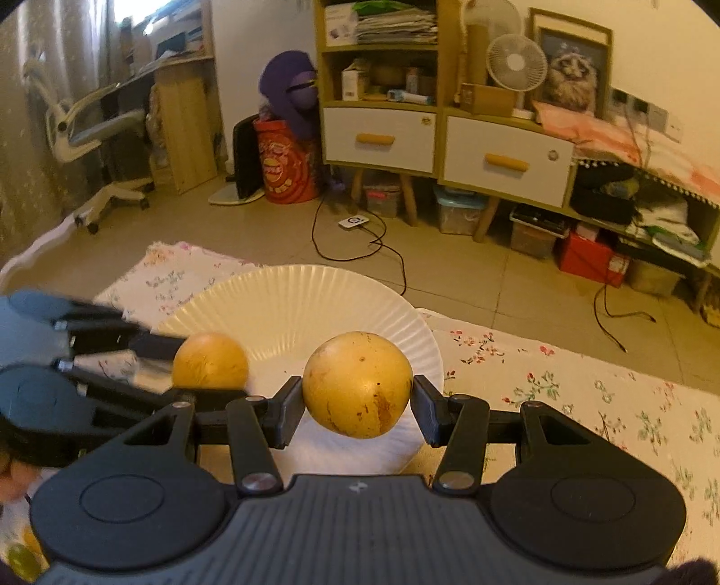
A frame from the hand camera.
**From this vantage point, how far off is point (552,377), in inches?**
9.0in.

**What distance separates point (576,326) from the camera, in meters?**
0.717m.

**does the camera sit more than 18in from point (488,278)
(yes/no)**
yes

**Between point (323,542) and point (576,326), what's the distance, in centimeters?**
It comes to 87.8cm.

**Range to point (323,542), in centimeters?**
4.1cm, roughly.

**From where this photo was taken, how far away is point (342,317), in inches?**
Looks like 10.3in.

